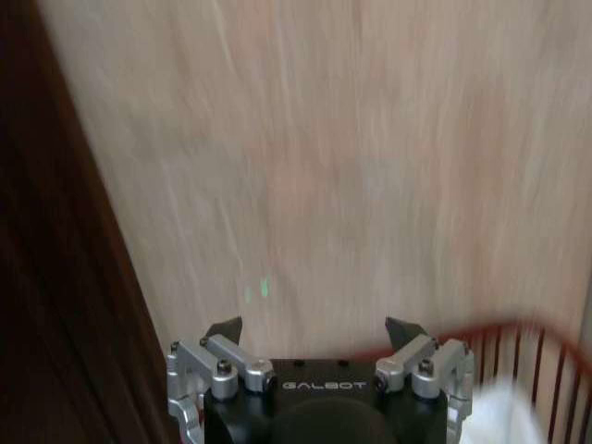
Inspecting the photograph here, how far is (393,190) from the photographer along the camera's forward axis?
1.006 ft

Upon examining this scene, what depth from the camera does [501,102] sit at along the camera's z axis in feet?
0.951

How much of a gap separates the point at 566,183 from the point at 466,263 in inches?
4.58

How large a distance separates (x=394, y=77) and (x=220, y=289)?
23.7 cm

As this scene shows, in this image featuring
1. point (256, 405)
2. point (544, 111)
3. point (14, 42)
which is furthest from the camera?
point (544, 111)

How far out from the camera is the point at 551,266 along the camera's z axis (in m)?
0.338

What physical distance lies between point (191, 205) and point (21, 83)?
15.9 centimetres

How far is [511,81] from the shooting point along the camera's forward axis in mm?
285

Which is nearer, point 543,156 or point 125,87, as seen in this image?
point 125,87

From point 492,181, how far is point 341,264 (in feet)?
0.552

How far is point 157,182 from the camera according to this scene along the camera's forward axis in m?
0.292

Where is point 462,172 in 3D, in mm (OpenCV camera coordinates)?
(165, -41, 306)

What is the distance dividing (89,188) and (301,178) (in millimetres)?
203

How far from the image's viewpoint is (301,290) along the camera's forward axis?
329 mm

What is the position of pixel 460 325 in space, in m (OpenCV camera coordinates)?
(0.188, 0.087, 0.352)

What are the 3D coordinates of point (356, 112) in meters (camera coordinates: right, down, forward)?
(0.053, -0.081, 0.285)

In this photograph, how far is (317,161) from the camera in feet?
0.968

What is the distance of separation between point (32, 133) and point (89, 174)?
49mm

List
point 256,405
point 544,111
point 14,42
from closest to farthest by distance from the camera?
1. point 256,405
2. point 14,42
3. point 544,111

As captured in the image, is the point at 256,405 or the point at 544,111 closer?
the point at 256,405

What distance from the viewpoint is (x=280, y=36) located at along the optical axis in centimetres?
26.5

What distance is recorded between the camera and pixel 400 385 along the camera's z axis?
124mm
